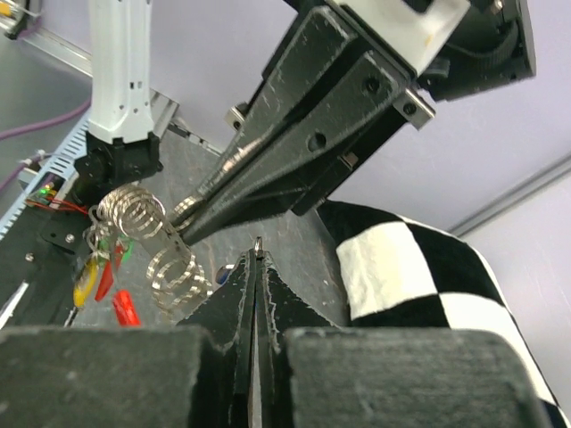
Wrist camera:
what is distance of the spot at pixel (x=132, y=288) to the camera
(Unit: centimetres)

51

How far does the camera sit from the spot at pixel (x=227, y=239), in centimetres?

66

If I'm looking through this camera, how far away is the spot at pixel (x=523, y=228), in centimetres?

84

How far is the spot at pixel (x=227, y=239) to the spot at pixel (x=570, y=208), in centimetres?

66

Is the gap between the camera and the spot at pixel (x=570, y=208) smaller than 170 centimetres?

Yes

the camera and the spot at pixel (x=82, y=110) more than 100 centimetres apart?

No

